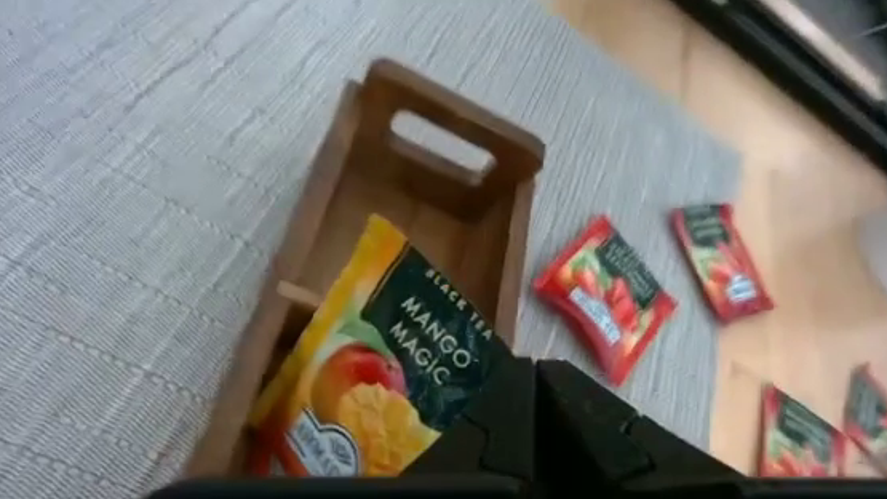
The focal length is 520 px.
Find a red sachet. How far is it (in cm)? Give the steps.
Pixel: (598, 283)
Endpoints: (566, 247), (646, 345)
Apparent size = √((646 − 566)² + (345 − 247)²) = 127 px
Real size ≈ 6.5 cm
Distance = focal length × real size ÷ apparent size = 520 × 6.5 ÷ 127 = 26.6 cm
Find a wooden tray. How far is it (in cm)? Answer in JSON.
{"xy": [459, 207], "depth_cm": 21.8}
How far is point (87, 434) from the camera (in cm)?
14.7
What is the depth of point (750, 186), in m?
0.386
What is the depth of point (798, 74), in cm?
46.7
